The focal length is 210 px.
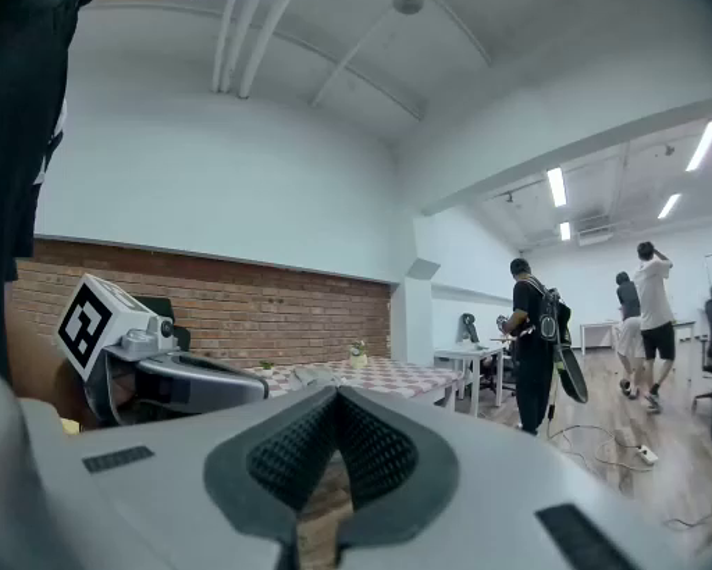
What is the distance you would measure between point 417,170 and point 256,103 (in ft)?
5.29

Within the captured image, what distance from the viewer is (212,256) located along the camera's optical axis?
1.08 meters

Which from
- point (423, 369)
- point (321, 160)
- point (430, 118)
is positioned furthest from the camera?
point (430, 118)

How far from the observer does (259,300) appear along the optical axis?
1317 millimetres

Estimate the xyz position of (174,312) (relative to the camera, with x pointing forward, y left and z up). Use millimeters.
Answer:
(984, 1065, -160)

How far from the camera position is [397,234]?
6.638 feet

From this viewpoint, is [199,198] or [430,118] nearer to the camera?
[199,198]

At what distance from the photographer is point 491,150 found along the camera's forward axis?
4.512 ft

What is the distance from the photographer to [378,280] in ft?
6.01

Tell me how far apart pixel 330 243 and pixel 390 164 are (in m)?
1.34

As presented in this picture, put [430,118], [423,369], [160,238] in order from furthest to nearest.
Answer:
[430,118] → [423,369] → [160,238]

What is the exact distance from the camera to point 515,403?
2.10m

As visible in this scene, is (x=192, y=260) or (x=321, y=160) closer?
(x=192, y=260)

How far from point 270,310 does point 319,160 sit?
1.28m

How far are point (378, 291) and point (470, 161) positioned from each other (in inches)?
55.65

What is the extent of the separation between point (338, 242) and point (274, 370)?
3.357ft

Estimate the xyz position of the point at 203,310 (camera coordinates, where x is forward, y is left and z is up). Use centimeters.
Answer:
(109.2, 92.5, -15.7)

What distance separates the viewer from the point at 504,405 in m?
2.13

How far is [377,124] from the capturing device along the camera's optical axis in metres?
1.96

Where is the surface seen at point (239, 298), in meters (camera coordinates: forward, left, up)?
(1.241, 0.750, -0.086)

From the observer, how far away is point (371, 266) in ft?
5.85

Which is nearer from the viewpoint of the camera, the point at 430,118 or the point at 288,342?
the point at 288,342

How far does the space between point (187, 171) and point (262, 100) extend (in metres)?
0.95
